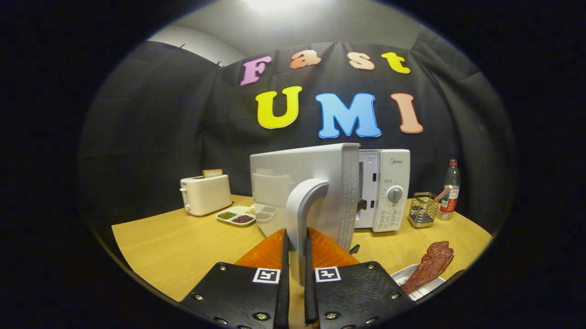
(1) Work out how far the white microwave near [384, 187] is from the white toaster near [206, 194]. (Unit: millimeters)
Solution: 581 millimeters
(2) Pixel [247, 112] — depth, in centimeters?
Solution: 87.1 centimeters
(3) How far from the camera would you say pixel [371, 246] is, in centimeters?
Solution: 26.5 centimeters
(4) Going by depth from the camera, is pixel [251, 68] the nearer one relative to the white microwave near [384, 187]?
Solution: no
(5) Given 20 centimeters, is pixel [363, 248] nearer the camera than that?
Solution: no
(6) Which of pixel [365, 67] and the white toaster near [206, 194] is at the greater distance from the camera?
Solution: pixel [365, 67]
